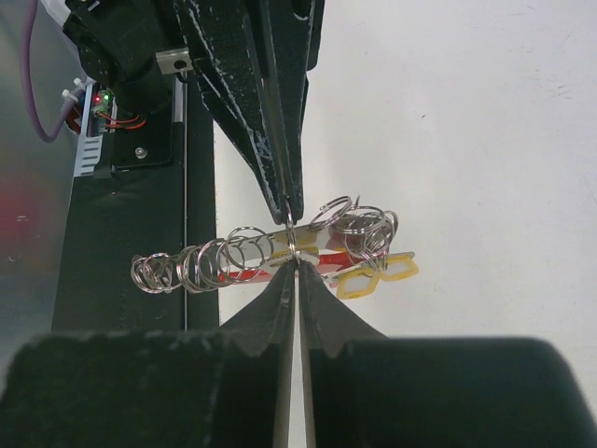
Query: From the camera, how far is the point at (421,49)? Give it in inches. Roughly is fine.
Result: 20 in
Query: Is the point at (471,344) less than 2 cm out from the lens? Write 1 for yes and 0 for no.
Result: 0
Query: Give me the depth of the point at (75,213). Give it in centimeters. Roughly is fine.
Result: 40 cm
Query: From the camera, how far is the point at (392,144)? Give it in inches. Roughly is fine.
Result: 18 in
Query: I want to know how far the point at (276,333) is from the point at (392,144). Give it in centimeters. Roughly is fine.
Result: 41 cm
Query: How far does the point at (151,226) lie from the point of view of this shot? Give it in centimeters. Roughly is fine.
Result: 40 cm
